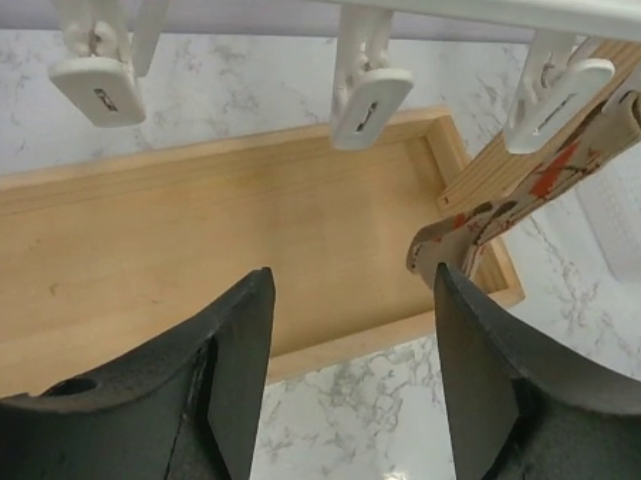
Q: If the tan fabric at (616, 138) slid sideways at a constant speed, which way, right or left, would get it out of the photo sooner?
A: right
Q: Pushing it away from the image centre, which direction does the tan fabric at (616, 138) go: left or right?
A: right
